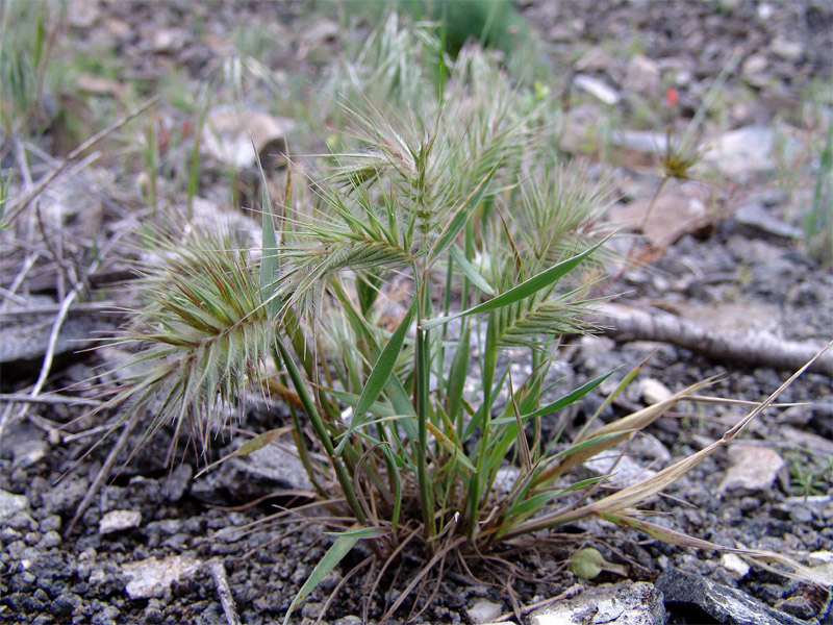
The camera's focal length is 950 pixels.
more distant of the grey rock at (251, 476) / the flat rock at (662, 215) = flat rock
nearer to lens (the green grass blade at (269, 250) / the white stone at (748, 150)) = green grass blade
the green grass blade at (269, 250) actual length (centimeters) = 4.3
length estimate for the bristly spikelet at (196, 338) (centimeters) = 4.8
